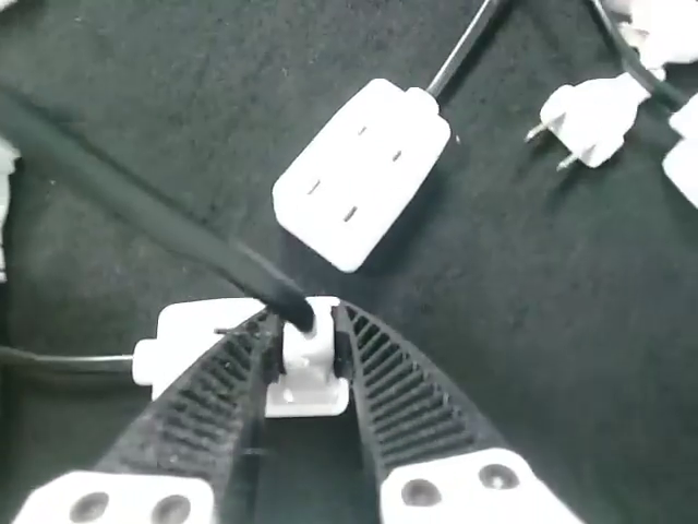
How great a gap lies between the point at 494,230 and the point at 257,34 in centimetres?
9.6

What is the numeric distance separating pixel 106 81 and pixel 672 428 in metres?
0.194

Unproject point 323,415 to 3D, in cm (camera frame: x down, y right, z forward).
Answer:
(4.4, -0.5, 13.6)

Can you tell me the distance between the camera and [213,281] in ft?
0.472

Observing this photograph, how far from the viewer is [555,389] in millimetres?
136

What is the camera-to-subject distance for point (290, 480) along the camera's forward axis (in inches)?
5.27

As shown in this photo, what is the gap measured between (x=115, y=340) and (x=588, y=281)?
136 mm

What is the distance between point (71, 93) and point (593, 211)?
16.3cm

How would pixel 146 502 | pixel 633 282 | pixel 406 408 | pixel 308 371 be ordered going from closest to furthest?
pixel 146 502, pixel 406 408, pixel 308 371, pixel 633 282

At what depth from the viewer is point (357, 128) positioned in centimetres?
13.2

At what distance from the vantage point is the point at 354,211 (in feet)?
0.418

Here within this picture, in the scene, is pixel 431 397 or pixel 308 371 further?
pixel 308 371

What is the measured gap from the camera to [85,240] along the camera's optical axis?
147 millimetres

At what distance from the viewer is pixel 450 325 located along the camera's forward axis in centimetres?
14.0

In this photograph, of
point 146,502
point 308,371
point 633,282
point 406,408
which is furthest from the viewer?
point 633,282

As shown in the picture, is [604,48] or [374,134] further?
[604,48]

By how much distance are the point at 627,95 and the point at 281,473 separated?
0.479 ft

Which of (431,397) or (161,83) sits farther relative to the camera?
(161,83)

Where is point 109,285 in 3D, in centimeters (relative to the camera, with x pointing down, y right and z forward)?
(0.9, -6.8, 14.4)

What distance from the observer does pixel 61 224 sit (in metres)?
0.148

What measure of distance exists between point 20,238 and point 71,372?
4.3 centimetres

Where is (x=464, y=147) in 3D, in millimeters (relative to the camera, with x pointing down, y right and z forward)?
(-32, 36, 149)

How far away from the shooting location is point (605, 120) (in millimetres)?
142
